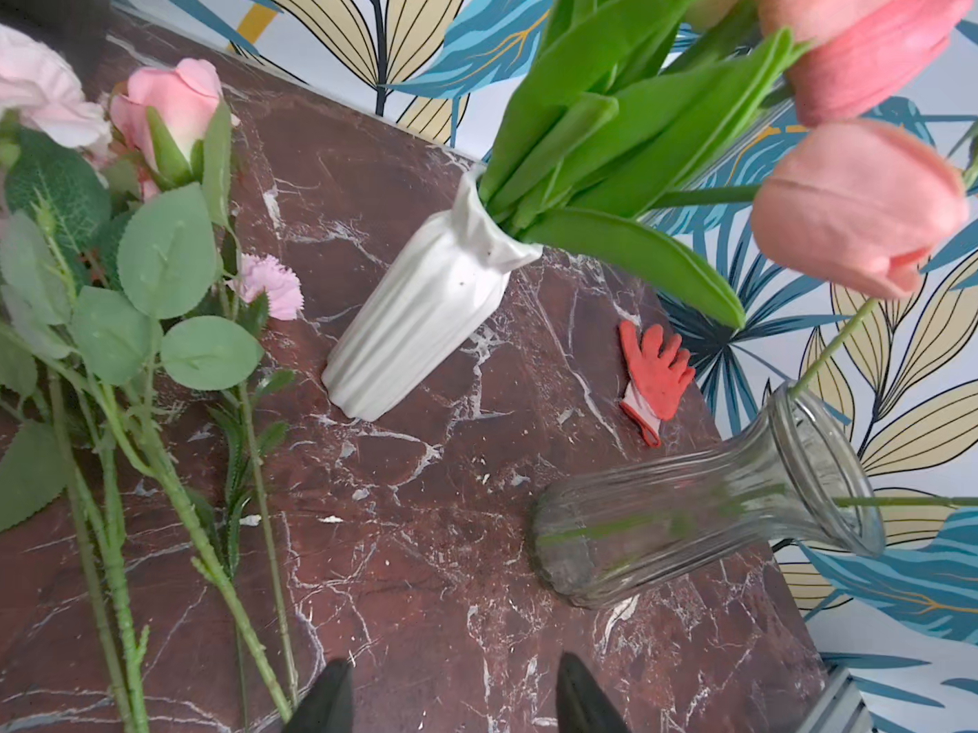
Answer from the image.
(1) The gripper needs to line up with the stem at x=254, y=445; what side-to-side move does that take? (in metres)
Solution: left by 0.114 m
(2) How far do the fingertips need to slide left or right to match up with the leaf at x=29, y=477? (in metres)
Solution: left by 0.205 m
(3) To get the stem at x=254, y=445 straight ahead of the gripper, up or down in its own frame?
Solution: down
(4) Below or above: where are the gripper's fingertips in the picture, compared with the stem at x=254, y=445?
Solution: below
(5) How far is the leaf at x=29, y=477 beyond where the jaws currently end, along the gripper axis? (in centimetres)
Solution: 12.4 cm
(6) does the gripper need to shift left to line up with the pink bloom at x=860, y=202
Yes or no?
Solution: no
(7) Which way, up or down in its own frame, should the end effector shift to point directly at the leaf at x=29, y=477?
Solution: down
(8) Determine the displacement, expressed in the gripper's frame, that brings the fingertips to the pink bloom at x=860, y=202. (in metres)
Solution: right by 0.101 m, then up by 0.080 m, then forward by 0.062 m
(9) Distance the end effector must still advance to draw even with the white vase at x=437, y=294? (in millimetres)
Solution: 179 mm
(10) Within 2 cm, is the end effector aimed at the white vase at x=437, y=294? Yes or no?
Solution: no
